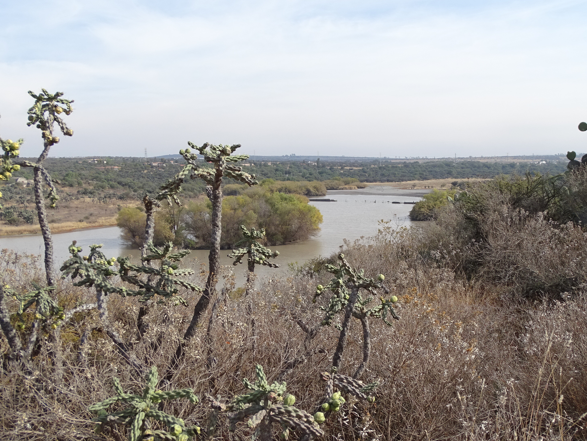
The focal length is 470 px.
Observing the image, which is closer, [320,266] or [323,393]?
[323,393]

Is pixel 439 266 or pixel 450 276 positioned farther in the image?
pixel 439 266

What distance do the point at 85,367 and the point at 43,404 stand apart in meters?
0.26

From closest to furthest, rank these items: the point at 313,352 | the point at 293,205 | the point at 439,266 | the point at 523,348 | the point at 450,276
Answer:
the point at 313,352 → the point at 523,348 → the point at 450,276 → the point at 439,266 → the point at 293,205

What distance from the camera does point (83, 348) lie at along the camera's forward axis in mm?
2449

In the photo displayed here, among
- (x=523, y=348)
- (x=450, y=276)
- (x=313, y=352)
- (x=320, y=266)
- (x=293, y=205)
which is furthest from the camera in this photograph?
(x=293, y=205)

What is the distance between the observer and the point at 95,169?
5036cm

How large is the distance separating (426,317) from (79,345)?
2.77 meters

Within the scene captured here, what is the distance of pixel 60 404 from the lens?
225 cm

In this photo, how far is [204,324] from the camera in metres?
3.27

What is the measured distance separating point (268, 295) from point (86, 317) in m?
2.41

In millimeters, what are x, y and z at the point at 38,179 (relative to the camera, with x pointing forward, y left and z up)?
(2514, 1304, 209)

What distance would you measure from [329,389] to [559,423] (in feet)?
4.57

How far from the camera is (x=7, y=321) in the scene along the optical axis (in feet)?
8.14

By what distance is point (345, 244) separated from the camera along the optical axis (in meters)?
11.9

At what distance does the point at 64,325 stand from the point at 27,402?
1138 millimetres

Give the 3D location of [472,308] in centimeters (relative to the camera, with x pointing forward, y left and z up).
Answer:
(538, -211, -103)

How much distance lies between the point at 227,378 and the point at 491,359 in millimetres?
2187

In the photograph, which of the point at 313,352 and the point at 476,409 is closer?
the point at 476,409

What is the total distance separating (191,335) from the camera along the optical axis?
271 centimetres

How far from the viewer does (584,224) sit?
8.21 m

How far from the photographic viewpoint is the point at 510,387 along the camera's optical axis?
2931 mm

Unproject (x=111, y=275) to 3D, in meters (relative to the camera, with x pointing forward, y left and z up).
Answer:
(2.29, 0.86, -0.26)
